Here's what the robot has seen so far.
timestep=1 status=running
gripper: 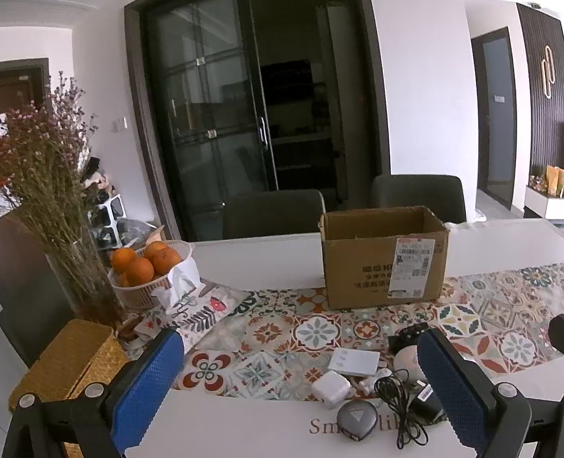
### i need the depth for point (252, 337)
Somewhere near 509 millimeters.

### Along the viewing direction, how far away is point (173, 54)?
It's 1548 millimeters away.

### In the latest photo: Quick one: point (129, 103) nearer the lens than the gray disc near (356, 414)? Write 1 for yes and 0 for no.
0

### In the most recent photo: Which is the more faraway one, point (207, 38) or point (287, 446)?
It's point (207, 38).

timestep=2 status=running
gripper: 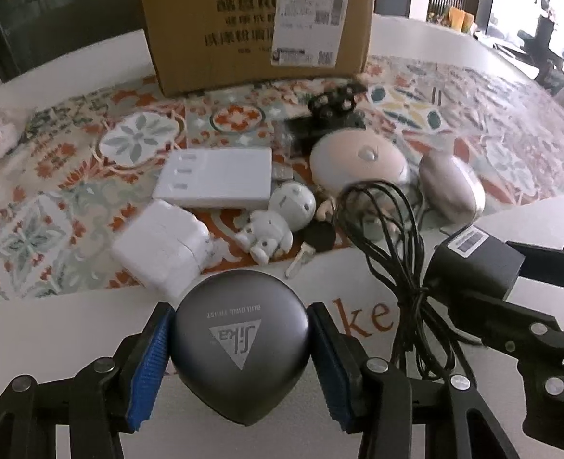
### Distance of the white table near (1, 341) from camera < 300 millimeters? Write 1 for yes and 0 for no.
1

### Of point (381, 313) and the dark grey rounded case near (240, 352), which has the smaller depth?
the dark grey rounded case near (240, 352)

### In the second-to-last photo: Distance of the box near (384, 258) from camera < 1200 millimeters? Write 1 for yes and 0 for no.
1

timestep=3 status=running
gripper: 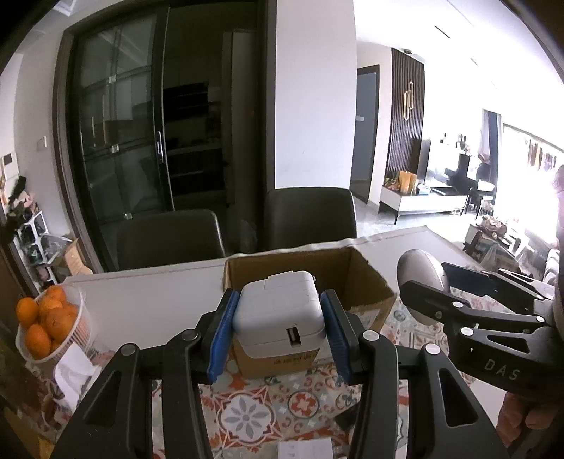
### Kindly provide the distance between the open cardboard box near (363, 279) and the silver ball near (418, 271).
I'd say 234 millimeters.

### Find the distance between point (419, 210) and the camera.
Depth: 2488 millimeters.

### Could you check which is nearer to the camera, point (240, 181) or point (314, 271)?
It looks like point (314, 271) is nearer.

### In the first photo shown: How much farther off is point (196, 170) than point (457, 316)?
Estimated 1432 millimeters.

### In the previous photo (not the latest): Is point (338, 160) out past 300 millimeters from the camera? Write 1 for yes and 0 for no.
0

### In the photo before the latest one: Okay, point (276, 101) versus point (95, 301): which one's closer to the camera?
Should be point (95, 301).

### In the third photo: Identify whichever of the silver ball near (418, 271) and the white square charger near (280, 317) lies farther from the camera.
The silver ball is farther.

